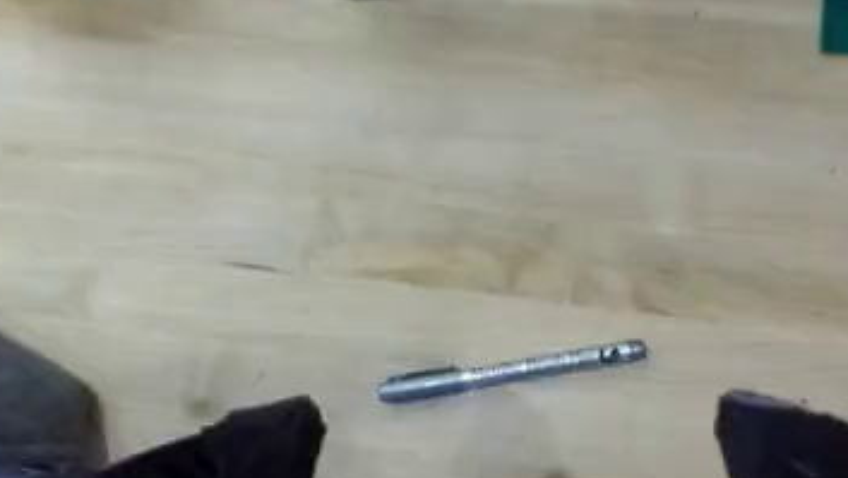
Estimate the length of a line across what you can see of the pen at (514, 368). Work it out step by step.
True size ≈ 14.2 cm
Opposite edges: (377, 393), (644, 345)
Apparent size = sqrt((644 - 377)^2 + (393 - 345)^2) = 271 px
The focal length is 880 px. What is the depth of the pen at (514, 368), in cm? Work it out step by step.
Depth = focal length * true size / apparent size = 880 * 14.2 / 271 = 46.1 cm
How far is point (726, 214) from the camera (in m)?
0.48
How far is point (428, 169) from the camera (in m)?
0.50
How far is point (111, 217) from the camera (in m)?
0.52
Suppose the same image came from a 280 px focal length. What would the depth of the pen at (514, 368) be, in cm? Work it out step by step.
Depth = focal length * true size / apparent size = 280 * 14.2 / 271 = 14.7 cm
